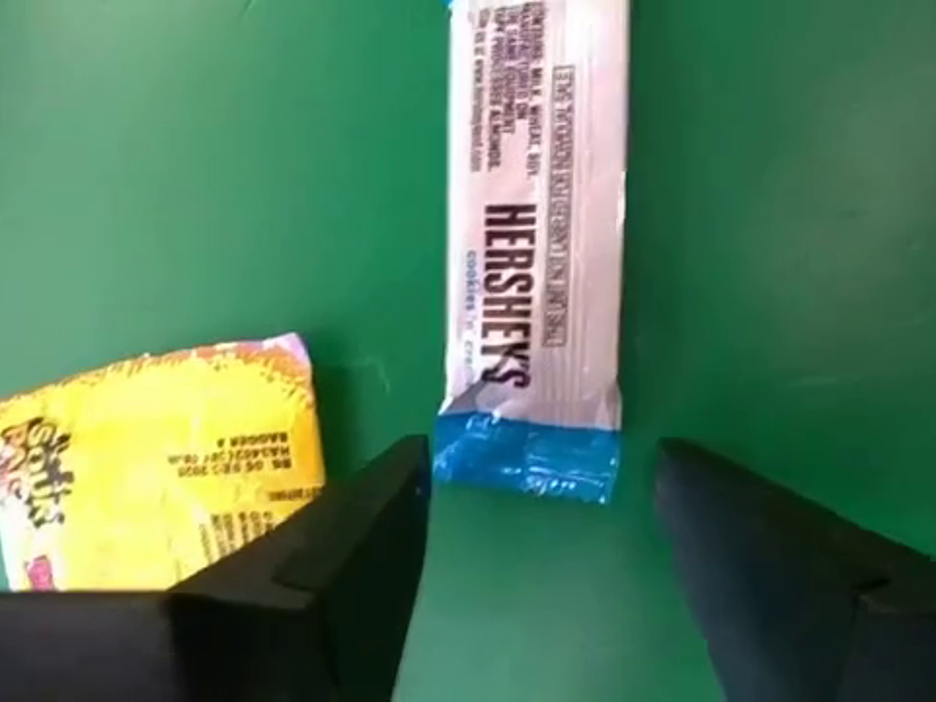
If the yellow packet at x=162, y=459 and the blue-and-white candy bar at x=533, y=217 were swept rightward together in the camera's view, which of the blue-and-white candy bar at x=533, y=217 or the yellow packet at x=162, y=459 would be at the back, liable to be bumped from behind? The yellow packet
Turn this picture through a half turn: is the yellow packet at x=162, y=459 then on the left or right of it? Right
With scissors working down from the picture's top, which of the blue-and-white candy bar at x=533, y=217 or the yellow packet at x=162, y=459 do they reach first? The blue-and-white candy bar
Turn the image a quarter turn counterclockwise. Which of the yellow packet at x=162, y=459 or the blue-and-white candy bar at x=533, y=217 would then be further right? The yellow packet
